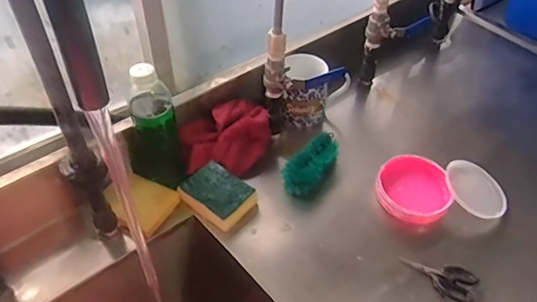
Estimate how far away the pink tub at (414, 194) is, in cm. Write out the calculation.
Edges: (375, 190), (451, 190)
Real span ≈ 12.5 cm
Span in the image = 451 - 375 = 76 px
Focal length ≈ 470 px
Distance from the camera = focal length * real span / span in the image = 470 * 12.5 / 76 = 77.3 cm
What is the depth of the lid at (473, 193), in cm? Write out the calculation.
Edges: (447, 164), (503, 215)
Real span ≈ 12.4 cm
Span in the image = sqrt((503 - 447)^2 + (215 - 164)^2) = 76 px
Distance from the camera = focal length * real span / span in the image = 470 * 12.4 / 76 = 76.7 cm
